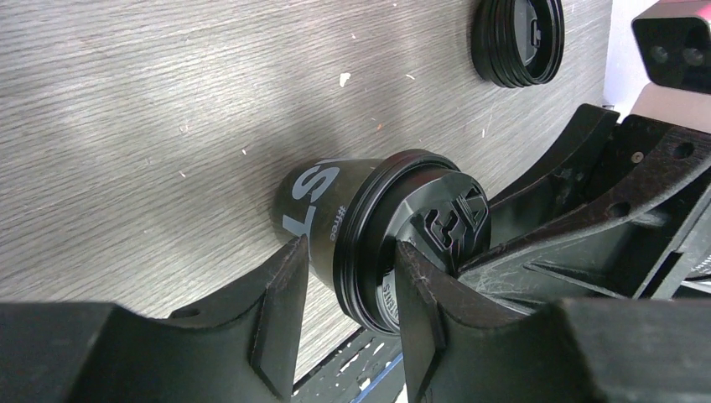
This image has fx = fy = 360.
**Question:** Check the distance from my fingertips to the black cup near (361, 203). Use mm.
**Answer:** 19

